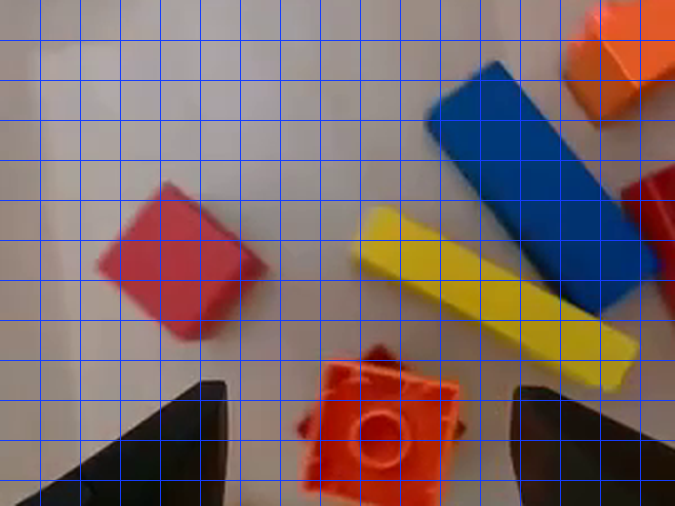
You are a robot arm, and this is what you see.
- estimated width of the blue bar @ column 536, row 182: 26 mm.
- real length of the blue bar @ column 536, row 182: 72 mm.
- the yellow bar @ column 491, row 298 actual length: 75 mm.
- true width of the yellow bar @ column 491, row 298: 15 mm.
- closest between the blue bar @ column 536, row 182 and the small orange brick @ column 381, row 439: The small orange brick.
